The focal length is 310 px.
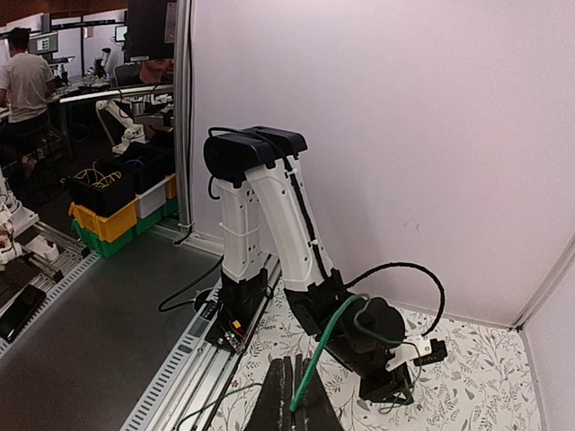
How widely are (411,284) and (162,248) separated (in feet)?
2.202

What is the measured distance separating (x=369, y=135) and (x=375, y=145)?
25 mm

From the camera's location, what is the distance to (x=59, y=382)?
41.2 cm

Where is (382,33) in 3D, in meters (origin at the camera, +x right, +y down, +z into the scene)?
(0.175, -0.336, 0.487)

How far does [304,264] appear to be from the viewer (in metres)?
0.398

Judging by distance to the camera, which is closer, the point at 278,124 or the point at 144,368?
the point at 144,368

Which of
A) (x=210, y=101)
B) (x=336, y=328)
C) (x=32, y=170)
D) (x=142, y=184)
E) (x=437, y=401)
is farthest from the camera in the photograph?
(x=32, y=170)

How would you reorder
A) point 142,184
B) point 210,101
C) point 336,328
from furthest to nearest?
point 142,184 > point 210,101 > point 336,328

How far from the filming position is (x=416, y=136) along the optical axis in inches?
22.38

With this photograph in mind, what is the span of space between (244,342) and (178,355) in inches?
5.46

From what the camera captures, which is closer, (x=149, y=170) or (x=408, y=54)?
(x=408, y=54)

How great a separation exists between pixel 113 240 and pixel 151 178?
0.193 m

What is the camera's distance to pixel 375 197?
2.179 ft

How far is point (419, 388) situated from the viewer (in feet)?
1.708

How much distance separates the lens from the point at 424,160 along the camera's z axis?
0.587 meters

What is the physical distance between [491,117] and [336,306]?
1.551 feet

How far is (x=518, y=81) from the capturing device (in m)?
0.440

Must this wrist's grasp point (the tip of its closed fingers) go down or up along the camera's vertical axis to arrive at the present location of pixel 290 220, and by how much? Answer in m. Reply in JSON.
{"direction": "up", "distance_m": 0.043}

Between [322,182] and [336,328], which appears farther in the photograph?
[322,182]

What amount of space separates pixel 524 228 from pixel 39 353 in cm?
112.1

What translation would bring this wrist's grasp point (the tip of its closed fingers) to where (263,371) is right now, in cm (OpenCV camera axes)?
(-5.0, 25.2, 44.2)

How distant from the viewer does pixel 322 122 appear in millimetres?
614

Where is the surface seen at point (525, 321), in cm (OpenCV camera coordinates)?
(68.8, 31.6, 66.8)

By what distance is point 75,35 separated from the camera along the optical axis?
107.12 inches

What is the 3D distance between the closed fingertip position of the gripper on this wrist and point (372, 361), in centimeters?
37.1

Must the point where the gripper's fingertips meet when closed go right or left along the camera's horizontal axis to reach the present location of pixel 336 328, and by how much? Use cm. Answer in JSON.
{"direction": "right", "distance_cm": 6.5}

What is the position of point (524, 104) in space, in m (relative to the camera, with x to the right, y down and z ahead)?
(0.468, -0.216, 0.458)
